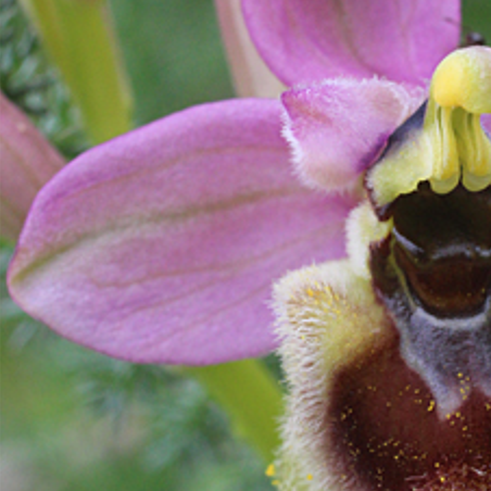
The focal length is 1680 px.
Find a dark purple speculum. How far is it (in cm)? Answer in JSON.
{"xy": [457, 376], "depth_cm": 5.6}
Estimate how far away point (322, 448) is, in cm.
5.6
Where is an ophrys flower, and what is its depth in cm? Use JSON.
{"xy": [383, 235], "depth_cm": 5.9}
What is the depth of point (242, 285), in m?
0.061
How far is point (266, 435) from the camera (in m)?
0.066
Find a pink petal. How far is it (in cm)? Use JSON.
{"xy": [174, 240], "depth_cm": 5.9}
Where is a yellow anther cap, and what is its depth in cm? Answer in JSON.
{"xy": [476, 81], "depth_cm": 5.6}
